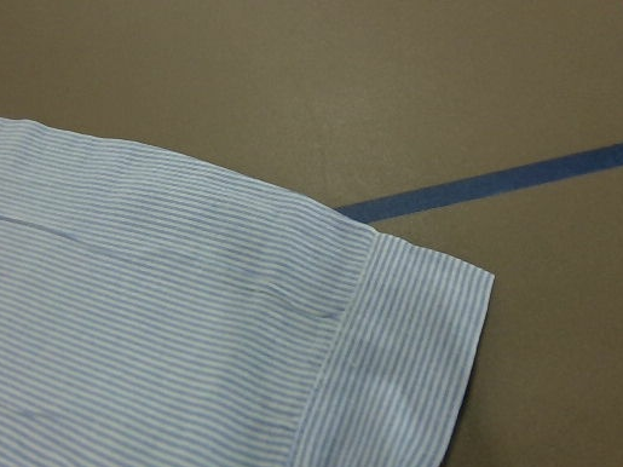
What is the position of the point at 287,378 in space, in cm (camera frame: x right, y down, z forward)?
(-0.8, 4.7, 18.5)

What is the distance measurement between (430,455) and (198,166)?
147mm

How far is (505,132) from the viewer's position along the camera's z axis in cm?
22.3

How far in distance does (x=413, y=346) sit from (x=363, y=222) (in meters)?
0.05

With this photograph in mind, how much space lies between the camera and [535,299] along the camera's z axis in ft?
0.61

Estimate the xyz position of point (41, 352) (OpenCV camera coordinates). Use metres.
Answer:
(-0.098, 0.043, 0.208)

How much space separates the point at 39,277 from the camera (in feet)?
0.74

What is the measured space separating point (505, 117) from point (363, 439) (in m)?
0.14

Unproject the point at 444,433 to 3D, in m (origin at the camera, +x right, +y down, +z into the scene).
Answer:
(0.040, 0.060, 0.168)

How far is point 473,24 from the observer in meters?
0.26

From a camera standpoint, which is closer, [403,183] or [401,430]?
[401,430]

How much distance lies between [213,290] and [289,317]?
3.2 centimetres

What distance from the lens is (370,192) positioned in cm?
21.9

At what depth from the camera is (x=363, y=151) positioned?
230mm

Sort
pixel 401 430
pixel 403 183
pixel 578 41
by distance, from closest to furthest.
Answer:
pixel 401 430, pixel 403 183, pixel 578 41

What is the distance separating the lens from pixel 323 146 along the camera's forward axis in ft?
0.77

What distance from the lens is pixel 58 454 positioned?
0.18 m

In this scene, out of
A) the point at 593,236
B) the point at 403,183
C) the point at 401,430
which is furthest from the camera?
the point at 403,183

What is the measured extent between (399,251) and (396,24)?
0.416 feet

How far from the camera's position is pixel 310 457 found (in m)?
0.17

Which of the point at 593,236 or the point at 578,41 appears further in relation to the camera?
the point at 578,41

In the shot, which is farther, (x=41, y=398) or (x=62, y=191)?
(x=62, y=191)

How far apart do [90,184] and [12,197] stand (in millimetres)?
36
